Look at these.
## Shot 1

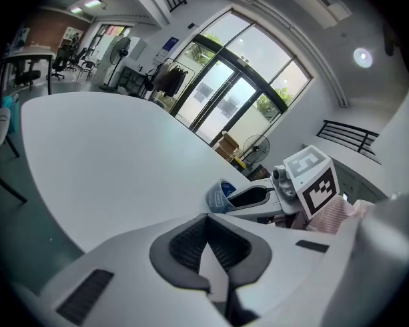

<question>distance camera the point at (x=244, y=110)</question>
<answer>2.57 m</answer>
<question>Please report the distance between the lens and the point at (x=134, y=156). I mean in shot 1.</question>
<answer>0.18 m</answer>
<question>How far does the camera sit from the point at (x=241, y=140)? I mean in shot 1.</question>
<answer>2.91 m</answer>
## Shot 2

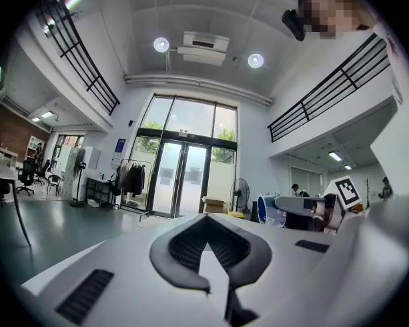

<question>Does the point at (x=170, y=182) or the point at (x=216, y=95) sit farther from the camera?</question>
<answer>The point at (x=216, y=95)</answer>
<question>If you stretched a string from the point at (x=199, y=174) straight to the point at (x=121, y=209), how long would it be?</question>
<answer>2.57 m</answer>
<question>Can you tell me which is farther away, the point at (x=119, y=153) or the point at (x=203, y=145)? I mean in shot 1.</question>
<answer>The point at (x=203, y=145)</answer>
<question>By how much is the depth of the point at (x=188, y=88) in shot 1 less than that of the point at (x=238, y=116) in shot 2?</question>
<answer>1.05 m</answer>
